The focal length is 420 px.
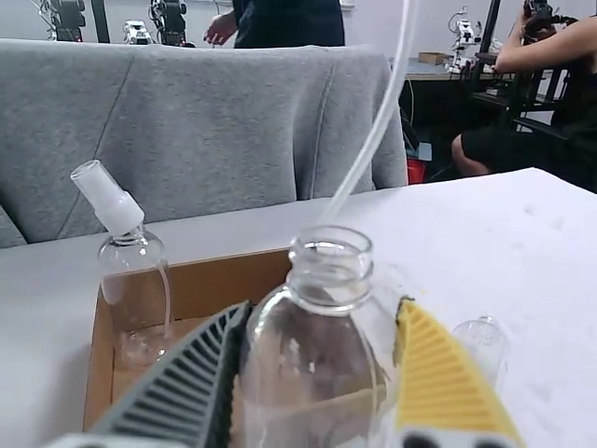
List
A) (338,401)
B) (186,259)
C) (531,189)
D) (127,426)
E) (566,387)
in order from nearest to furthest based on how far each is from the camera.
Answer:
(127,426), (338,401), (566,387), (186,259), (531,189)

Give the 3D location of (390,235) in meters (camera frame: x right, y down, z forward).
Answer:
(0.101, 0.011, 0.471)

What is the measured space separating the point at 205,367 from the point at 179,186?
0.410 metres

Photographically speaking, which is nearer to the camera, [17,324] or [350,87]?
[17,324]

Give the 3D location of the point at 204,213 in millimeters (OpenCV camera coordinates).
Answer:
(-114, -15, 504)

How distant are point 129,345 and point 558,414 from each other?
0.974 ft

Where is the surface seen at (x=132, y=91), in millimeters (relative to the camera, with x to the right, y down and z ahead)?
(-165, -132, 419)

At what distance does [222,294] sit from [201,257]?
9.0cm

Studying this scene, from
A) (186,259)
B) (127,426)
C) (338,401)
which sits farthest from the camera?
(186,259)

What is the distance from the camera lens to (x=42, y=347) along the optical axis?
0.316 meters

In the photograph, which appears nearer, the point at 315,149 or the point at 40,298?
the point at 40,298

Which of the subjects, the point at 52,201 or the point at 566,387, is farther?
the point at 52,201

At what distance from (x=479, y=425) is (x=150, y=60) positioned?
1.400ft

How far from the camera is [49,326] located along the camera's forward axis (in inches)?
13.27

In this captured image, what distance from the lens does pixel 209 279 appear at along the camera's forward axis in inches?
13.17

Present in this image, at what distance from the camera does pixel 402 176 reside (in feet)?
1.975

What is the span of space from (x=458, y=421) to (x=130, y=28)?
1.380 meters

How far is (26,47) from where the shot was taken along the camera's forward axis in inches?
15.08

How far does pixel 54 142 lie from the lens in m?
0.424

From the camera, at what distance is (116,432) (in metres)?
0.074

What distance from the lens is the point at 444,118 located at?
1.982 meters

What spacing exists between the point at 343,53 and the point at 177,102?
20.7 centimetres

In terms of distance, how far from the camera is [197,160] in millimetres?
472
